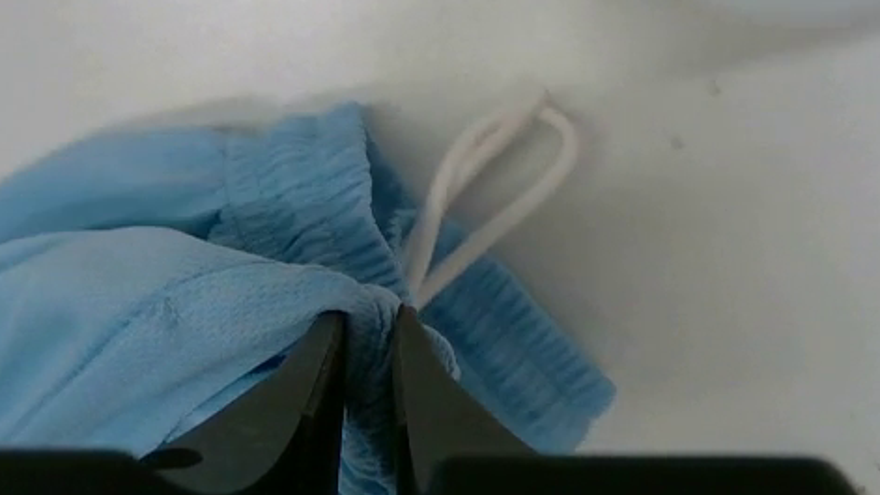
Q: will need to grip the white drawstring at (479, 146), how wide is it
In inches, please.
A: 1.5 inches
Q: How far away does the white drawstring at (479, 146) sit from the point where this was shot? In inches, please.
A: 10.5 inches
